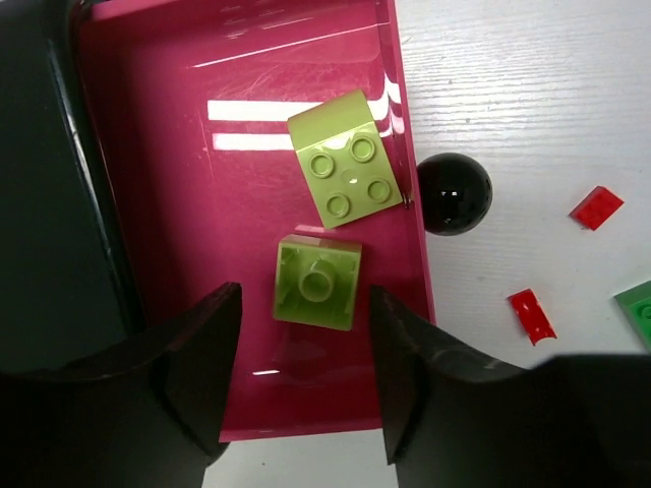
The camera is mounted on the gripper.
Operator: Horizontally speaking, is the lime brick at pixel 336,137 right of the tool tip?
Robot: Yes
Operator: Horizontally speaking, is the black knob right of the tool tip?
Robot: Yes
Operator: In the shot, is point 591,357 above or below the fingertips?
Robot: Below
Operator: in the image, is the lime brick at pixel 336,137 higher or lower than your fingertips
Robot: Higher
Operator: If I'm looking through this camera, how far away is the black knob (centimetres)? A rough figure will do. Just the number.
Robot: 14
